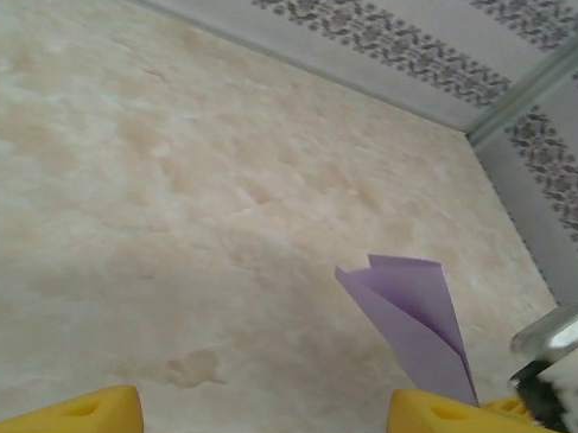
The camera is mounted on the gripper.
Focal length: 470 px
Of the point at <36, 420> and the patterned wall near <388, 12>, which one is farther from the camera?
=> the patterned wall near <388, 12>
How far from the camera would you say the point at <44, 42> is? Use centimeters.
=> 42.3cm
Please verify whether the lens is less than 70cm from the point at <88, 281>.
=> yes
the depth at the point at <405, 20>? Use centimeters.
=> 70.9cm
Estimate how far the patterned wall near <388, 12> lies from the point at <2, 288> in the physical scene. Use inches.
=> 24.5in
